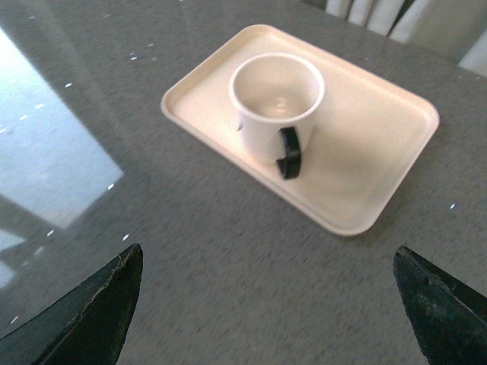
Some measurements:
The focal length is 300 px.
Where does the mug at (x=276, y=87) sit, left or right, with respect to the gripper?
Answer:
right
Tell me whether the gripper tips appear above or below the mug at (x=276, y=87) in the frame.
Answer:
Below
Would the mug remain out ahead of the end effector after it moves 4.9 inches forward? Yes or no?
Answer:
Yes
